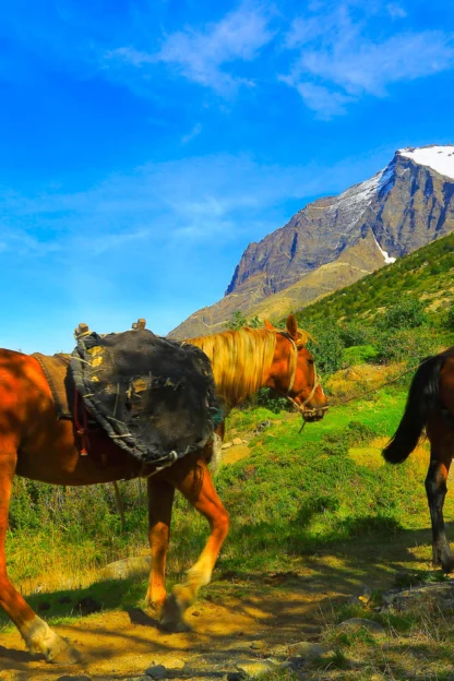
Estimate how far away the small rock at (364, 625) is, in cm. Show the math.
Edge pixels: (337, 626), (384, 632)
Physical size: about 34.4 cm
Size in pixels = sqrt((384 - 337)^2 + (632 - 626)^2) = 47 px
Focal length: about 540 px
Depth = focal length * physical size / size in pixels = 540 * 34.4 / 47 = 395.2 cm
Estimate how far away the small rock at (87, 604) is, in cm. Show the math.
Edge pixels: (75, 606), (101, 605)
Physical size: about 27.0 cm
Size in pixels = sqrt((101 - 75)^2 + (606 - 605)^2) = 26 px
Depth = focal length * physical size / size in pixels = 540 * 27.0 / 26 = 560.8 cm
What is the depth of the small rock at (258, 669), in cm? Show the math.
Edge pixels: (238, 671), (276, 665)
Physical size: about 23.3 cm
Size in pixels = sqrt((276 - 238)^2 + (671 - 665)^2) = 38 px
Depth = focal length * physical size / size in pixels = 540 * 23.3 / 38 = 331.1 cm
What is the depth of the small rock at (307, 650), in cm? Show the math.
Edge pixels: (288, 650), (325, 650)
Physical size: about 24.6 cm
Size in pixels = 325 - 288 = 37 px
Depth = focal length * physical size / size in pixels = 540 * 24.6 / 37 = 359.0 cm
